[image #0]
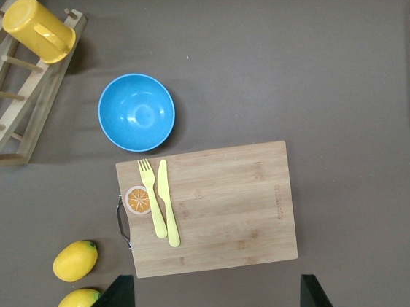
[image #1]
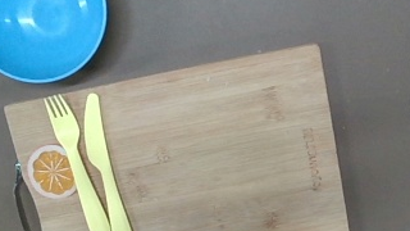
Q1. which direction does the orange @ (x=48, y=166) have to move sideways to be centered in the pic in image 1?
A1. right

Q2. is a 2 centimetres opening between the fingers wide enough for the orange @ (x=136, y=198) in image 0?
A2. no

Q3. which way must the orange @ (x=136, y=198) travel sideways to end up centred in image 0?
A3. right

